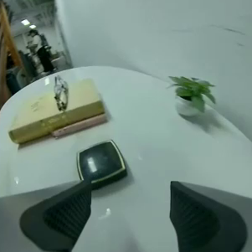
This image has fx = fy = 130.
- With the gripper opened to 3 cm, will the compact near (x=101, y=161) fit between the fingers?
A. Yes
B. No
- B.
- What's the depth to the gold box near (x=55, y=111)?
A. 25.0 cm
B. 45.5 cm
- A.
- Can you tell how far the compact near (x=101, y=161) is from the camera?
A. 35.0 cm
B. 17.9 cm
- B.
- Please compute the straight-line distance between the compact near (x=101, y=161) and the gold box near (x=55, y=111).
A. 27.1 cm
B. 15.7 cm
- B.
